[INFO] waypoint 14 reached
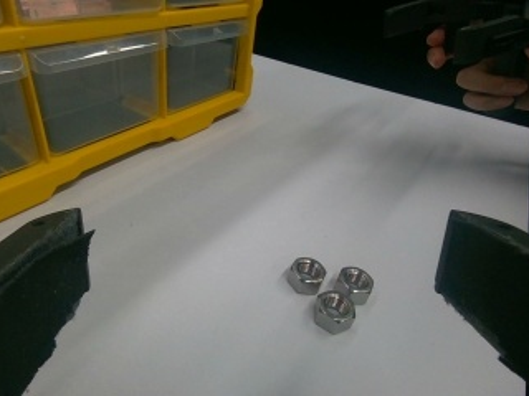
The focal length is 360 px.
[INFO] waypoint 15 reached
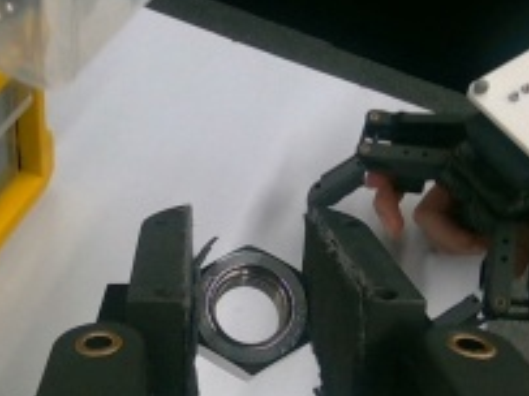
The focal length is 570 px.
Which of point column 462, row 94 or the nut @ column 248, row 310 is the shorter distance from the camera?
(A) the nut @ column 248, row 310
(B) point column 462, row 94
(A) the nut @ column 248, row 310
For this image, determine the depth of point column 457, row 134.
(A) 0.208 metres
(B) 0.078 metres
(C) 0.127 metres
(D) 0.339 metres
(D) 0.339 metres
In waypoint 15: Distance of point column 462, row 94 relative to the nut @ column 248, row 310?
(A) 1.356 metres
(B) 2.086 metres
(A) 1.356 metres
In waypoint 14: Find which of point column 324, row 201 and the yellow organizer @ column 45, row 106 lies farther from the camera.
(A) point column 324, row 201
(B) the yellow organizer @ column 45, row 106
(A) point column 324, row 201
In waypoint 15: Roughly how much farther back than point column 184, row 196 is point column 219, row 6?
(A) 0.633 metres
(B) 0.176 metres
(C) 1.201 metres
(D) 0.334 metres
(C) 1.201 metres
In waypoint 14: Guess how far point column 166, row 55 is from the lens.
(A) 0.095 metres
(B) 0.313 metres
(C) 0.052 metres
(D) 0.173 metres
(B) 0.313 metres
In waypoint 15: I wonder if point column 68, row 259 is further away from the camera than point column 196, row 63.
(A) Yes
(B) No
(B) No
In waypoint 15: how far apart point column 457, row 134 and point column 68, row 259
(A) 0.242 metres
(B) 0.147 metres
(A) 0.242 metres
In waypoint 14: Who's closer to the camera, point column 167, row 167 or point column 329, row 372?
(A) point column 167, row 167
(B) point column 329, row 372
(B) point column 329, row 372
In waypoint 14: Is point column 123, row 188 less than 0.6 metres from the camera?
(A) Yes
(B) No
(A) Yes
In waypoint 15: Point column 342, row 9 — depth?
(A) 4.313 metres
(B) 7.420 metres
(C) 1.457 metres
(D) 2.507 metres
(C) 1.457 metres
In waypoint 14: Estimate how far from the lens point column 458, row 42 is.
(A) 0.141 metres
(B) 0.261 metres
(B) 0.261 metres
